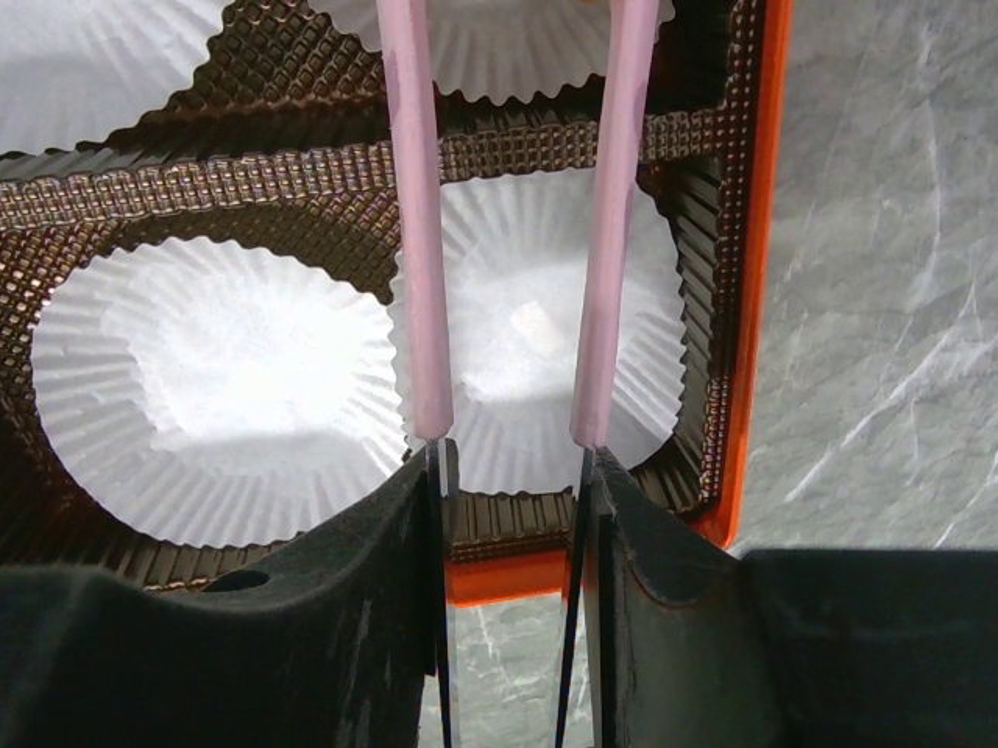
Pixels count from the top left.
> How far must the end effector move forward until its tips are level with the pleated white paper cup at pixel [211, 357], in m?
0.041 m
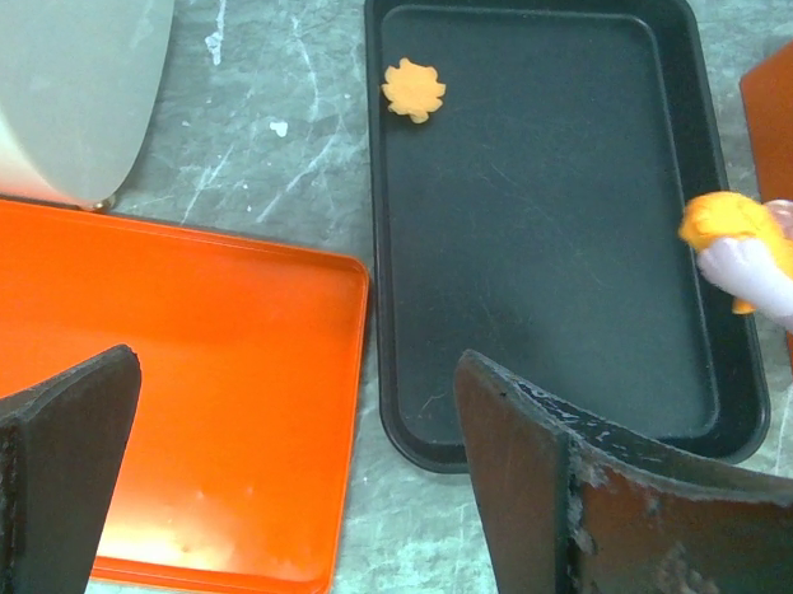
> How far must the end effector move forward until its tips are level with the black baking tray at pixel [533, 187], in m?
0.217 m
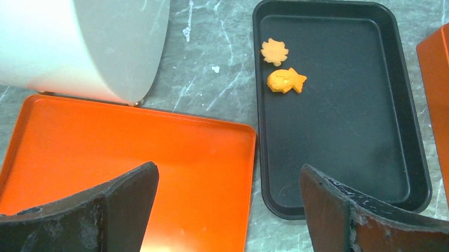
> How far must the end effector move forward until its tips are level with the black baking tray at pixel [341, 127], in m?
0.170 m
